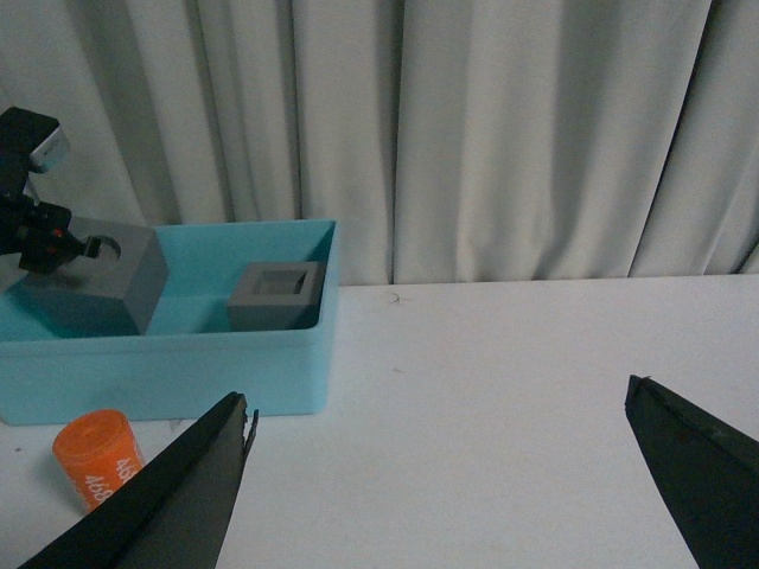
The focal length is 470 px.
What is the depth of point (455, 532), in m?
0.343
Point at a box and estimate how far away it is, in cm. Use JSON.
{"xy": [62, 373], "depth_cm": 40.3}
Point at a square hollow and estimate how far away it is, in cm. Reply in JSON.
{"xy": [278, 295], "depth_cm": 46.5}
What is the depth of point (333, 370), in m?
0.500
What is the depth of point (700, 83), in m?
0.496
